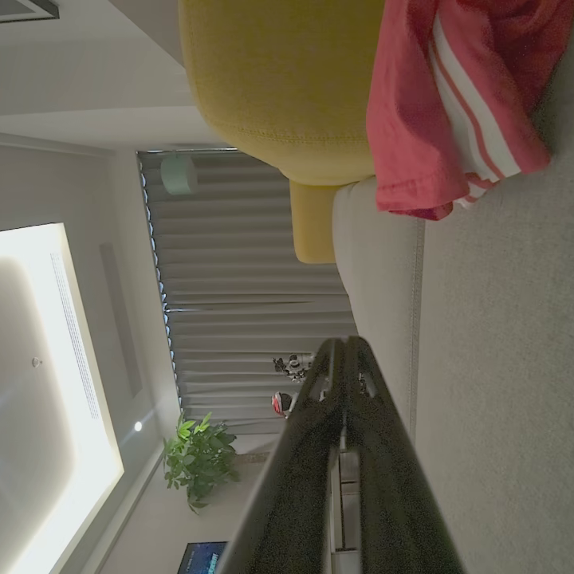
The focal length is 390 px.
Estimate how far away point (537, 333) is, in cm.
20.2
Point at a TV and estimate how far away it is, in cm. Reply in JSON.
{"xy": [203, 552], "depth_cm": 297.1}
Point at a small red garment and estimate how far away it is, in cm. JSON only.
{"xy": [469, 53], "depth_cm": 16.6}
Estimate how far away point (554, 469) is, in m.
0.194
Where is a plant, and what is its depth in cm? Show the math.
Pixel: (200, 453)
Opposite edges: (177, 432), (220, 484)
Span in the image = sqrt((220 - 177)^2 + (484 - 432)^2) = 67 px
Physical span: about 62.8 cm
Distance = focal length * physical span / span in the image = 390 * 62.8 / 67 = 365.6 cm
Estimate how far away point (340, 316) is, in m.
4.151
